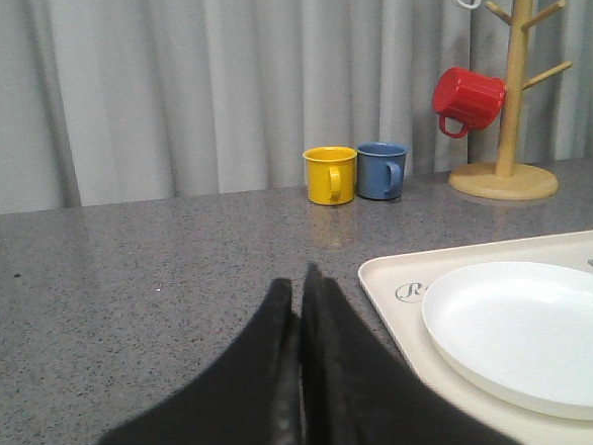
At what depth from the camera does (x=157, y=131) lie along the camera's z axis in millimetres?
716

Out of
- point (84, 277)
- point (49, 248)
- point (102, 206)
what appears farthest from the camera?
point (102, 206)

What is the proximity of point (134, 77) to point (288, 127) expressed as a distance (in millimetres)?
231

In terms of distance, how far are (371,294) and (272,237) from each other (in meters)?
0.190

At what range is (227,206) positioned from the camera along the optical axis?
71.3cm

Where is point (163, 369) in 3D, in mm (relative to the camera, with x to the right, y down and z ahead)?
(-100, 111, 384)

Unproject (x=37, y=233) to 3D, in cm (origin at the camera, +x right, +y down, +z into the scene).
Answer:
(-33.2, 1.3, 65.1)

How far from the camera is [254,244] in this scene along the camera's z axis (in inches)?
23.12

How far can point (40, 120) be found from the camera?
687mm

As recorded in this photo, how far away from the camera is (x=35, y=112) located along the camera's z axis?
681mm

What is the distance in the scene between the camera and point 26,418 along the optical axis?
13.61 inches

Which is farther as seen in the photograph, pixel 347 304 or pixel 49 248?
pixel 49 248

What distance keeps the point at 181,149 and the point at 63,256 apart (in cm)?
24.0

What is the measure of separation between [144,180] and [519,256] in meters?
0.517

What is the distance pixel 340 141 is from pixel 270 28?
19.6 cm

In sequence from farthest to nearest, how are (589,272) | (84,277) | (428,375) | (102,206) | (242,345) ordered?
(102,206) → (84,277) → (589,272) → (428,375) → (242,345)

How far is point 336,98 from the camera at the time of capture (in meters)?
0.745

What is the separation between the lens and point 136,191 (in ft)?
2.435

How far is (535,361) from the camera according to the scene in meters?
0.364

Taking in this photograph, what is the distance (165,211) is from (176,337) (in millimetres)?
314

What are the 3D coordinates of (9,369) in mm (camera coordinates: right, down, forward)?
(-221, 113, 395)

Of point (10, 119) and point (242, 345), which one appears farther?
point (10, 119)

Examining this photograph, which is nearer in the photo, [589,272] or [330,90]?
[589,272]
